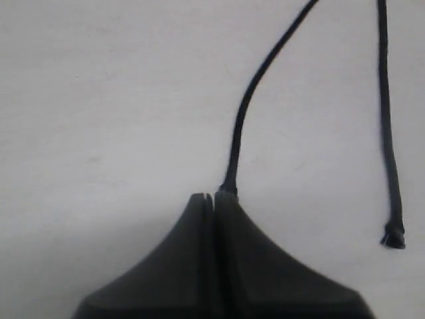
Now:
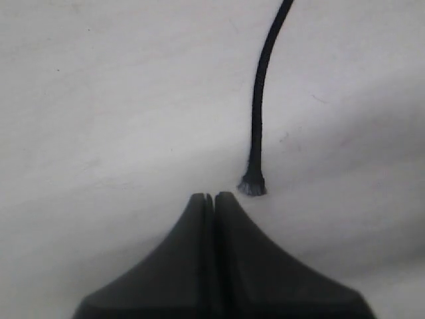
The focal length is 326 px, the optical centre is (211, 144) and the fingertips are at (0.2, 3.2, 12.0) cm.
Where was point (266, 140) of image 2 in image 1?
[241, 159]
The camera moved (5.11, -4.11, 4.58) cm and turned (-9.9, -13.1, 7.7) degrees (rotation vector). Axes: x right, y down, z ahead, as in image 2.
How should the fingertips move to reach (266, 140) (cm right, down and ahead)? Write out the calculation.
Same point in image 1: (241, 159)
Lens distortion: small
Without the rotation = (241, 159) rotated by (9.9, 13.1, -7.7) degrees = (318, 92)
Disparity in x = 318 − 266 = 52 px
Pixels from centre = 318 − 211 = 107 px
Depth = (focal length × move right − pixels from centre × move ahead) ÷ disparity = (326 × 5.11 − 107 × 4.58) ÷ 52 = (1665.86 − 490.06) ÷ 52 = 1175.8 ÷ 52 = 22.6 cm
Right of the camera = (x − centre x) × depth ÷ focal length = (266 − 211) × 22.6 ÷ 326 = 3.8 cm
Down from the camera = (y − centre y) × depth ÷ focal length = (140 − 144) × 22.6 ÷ 326 = -0.3 cm
Offset = (right, down, depth) − fingertips = (3.8, -0.3, 22.6) − (0.2, 3.2, 12.0) = (3.6, -3.5, 10.6) cm
Between the fingers? no
